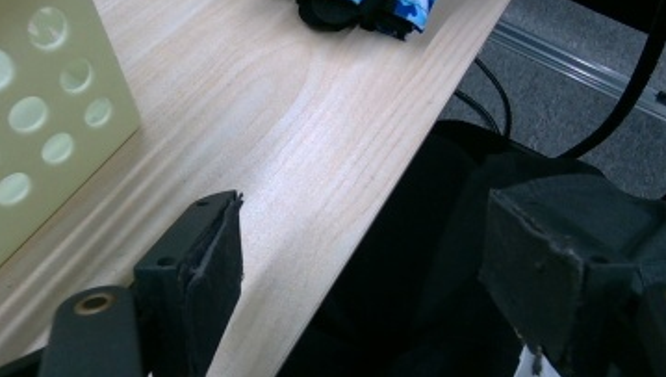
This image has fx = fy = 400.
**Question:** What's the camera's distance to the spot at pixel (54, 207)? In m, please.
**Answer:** 0.122 m

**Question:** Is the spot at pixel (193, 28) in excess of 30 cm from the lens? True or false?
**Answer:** False

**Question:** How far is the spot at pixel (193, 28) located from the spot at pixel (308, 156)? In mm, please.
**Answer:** 77 mm

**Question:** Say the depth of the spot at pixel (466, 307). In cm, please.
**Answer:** 23.6 cm

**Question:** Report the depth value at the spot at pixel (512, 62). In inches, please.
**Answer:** 38.5 in

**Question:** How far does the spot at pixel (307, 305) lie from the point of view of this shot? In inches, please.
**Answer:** 4.8 in

